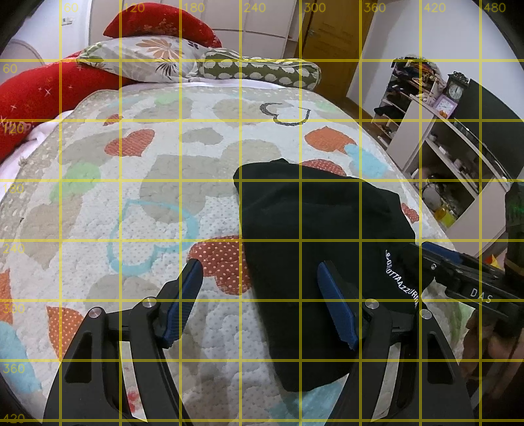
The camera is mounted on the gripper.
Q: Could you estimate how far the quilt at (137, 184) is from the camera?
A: 0.210 m
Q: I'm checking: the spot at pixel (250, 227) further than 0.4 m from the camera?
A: no
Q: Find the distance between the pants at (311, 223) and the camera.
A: 0.153 m
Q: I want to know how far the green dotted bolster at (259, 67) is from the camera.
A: 0.528 m
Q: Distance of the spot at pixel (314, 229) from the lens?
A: 0.150 m
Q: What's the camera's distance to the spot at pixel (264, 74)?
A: 0.545 m
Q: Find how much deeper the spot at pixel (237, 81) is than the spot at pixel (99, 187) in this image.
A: 0.338 m
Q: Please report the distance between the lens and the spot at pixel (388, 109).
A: 1.607 m
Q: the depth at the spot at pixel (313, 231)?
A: 0.149 m
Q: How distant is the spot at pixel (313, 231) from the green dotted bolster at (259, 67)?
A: 0.619 m
